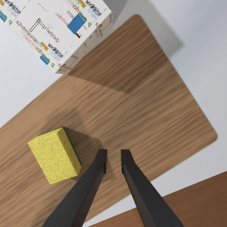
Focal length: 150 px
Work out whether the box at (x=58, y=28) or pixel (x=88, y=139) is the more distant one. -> The farther one is pixel (x=88, y=139).
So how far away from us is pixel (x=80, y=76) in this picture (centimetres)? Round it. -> About 25 centimetres from the camera.
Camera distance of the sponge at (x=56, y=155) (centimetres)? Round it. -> 25 centimetres, roughly.
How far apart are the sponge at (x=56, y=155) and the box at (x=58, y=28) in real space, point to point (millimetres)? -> Straight line: 195 millimetres.
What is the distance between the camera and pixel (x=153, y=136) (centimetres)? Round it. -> I'd estimate 28 centimetres.
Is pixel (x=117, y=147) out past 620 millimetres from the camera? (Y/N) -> N
